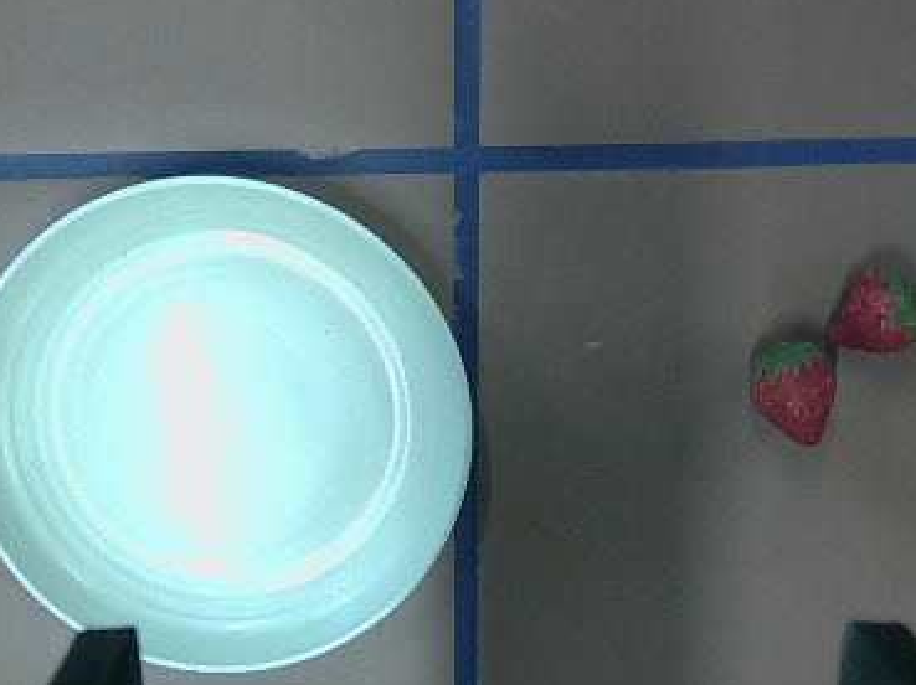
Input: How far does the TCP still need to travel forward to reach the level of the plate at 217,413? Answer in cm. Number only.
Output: 30.1
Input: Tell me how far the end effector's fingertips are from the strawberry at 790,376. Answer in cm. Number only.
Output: 31.3
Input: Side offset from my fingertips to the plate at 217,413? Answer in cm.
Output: left by 9.3
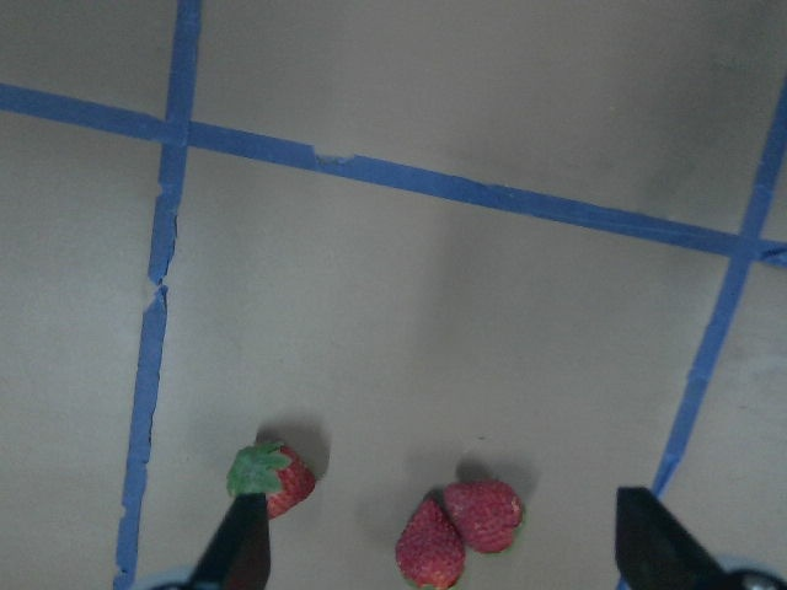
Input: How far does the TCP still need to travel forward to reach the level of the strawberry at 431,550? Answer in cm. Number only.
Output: 8.3
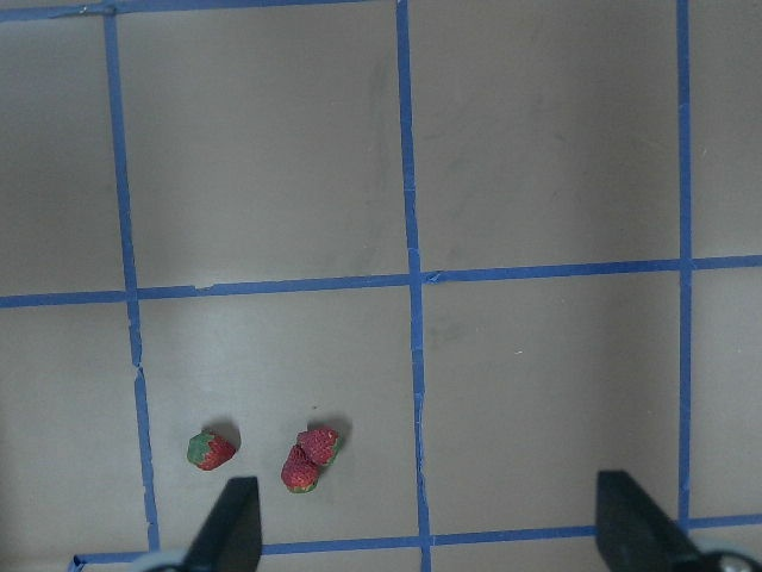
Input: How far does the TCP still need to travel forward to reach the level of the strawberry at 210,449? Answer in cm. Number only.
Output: 29.0
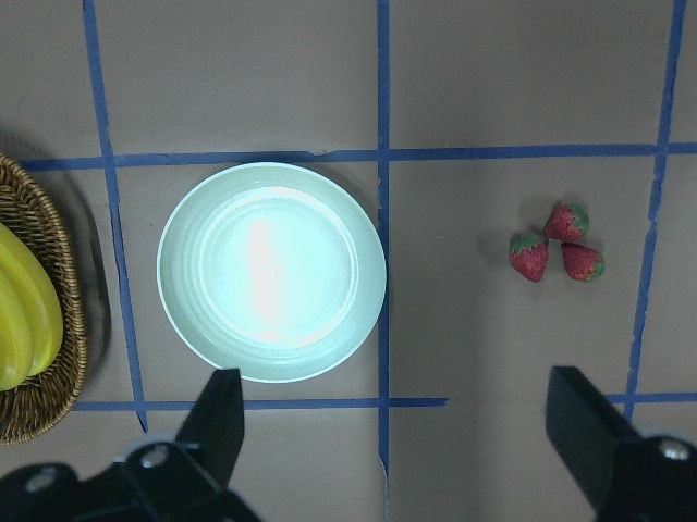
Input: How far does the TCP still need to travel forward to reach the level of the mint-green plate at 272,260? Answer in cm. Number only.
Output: 29.6
